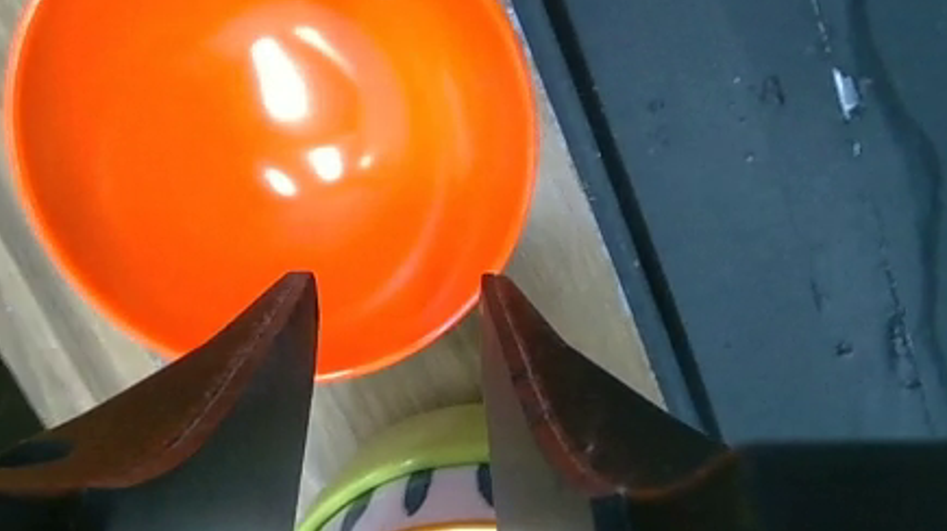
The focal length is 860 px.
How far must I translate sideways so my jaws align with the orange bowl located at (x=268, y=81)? It comes to 3.4 centimeters to the left.
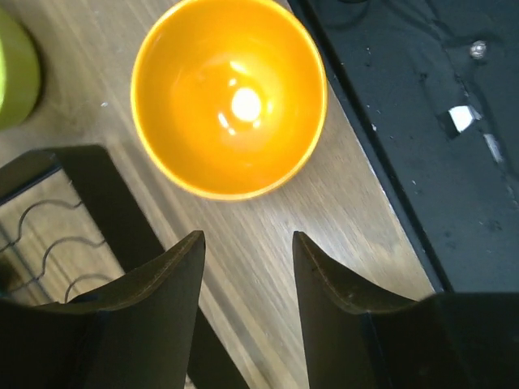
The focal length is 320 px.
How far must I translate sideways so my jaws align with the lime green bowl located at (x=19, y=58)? It comes to 15.9 centimeters to the left.
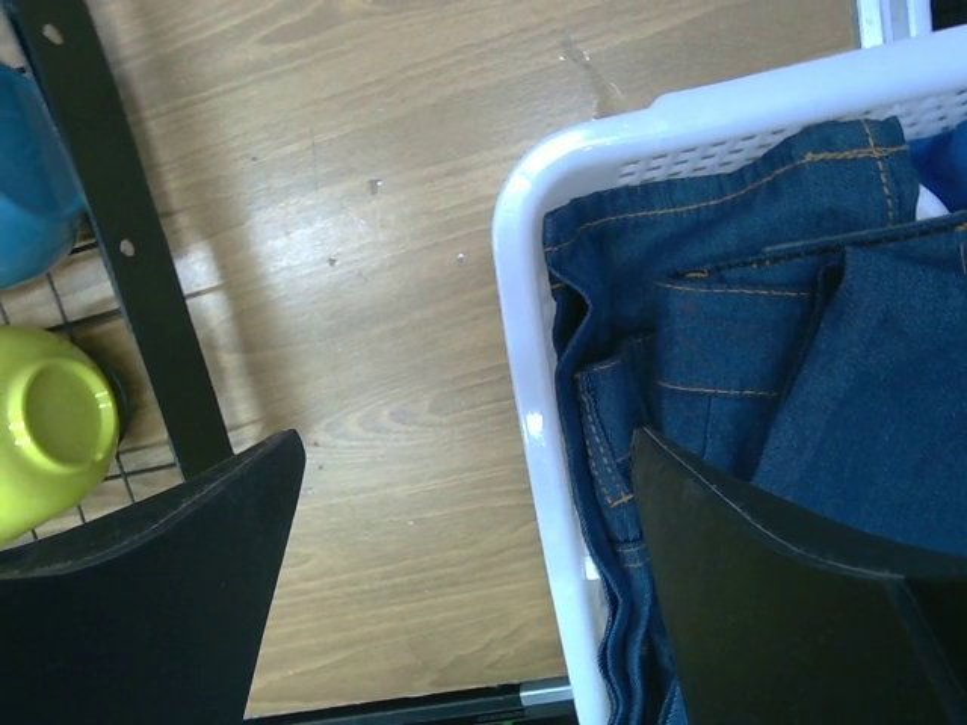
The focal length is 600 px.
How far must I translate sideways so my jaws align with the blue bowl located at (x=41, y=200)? It comes to 19.3 centimeters to the left.
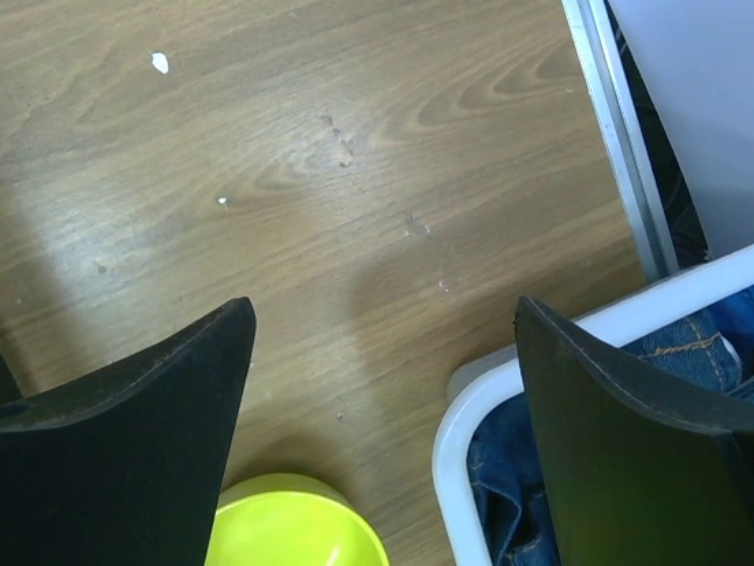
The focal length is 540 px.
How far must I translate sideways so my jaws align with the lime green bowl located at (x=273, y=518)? It comes to 6.5 centimeters to the left.
